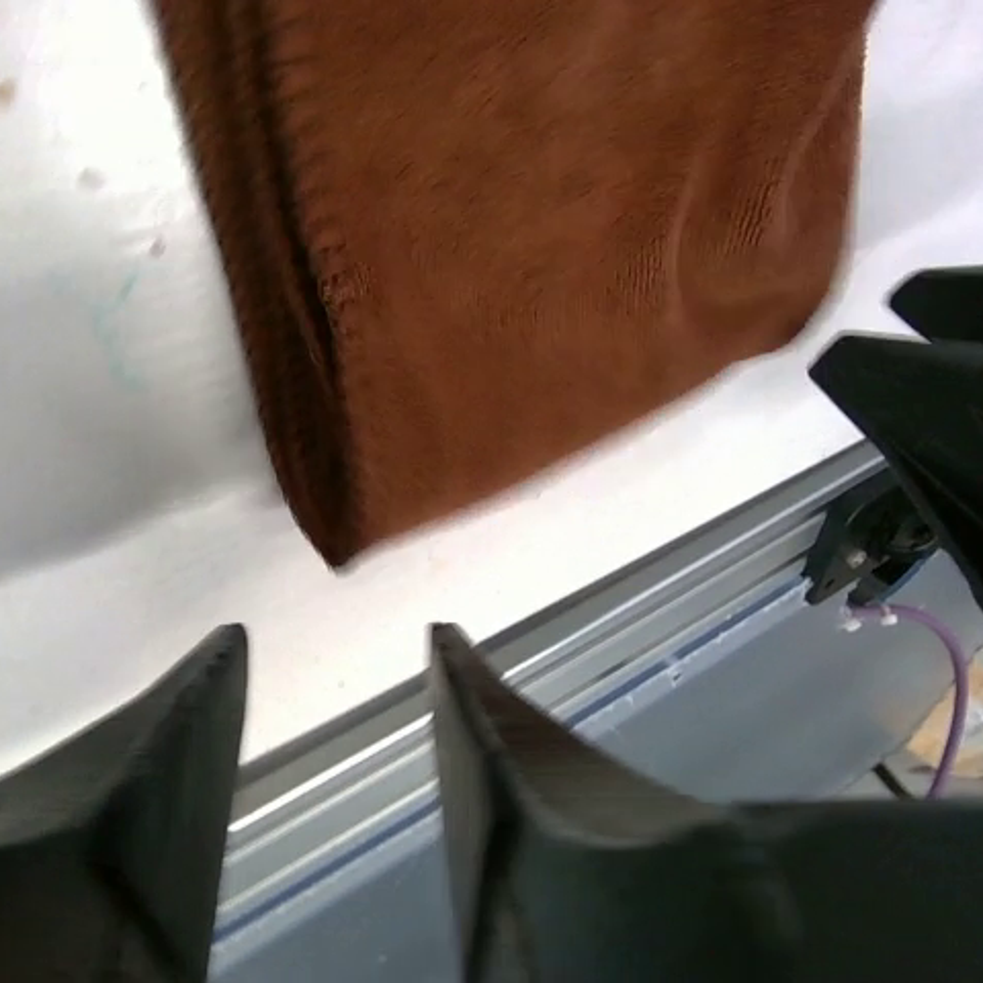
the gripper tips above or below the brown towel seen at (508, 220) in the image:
Below.
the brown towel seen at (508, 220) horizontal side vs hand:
Right.
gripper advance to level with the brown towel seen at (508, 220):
6.6 cm.
